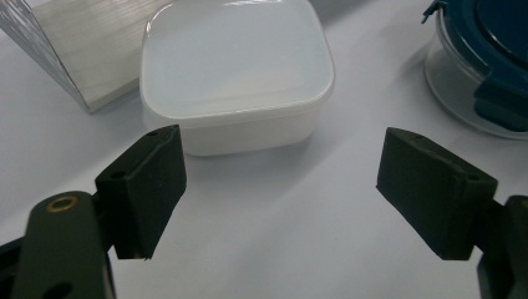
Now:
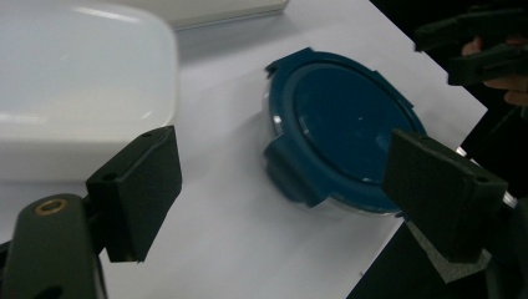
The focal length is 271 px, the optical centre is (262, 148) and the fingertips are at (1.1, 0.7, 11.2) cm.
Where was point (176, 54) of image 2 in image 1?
[318, 20]
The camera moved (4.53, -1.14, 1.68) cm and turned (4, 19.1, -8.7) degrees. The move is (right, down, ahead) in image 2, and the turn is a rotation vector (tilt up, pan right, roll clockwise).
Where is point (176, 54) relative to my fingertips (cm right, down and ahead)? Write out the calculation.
Match in image 1: (318, 20)
Lens distortion: small
Without the rotation = (318, 20) rotated by (-4, -19.1, 8.7) degrees = (243, 48)
Parallax in x = 243 - 176 = 67 px
Pixels from centre = 243 - 262 = -19 px
Depth = (focal length * move right - pixels from centre * move ahead) / parallax = (271 * 4.53 - (-19) * 1.68) / 67 = (1227.63 - (-31.92)) / 67 = 1259.55 / 67 = 18.8 cm
Right of the camera ~ -6.1 cm
Down from the camera ~ -6.6 cm
From the fingertips = (right, down, depth) - fingertips = (-6.1, -6.6, 18.8) - (1.1, 0.7, 11.2) = (-7.2, -7.3, 7.6) cm
Between the fingers? no
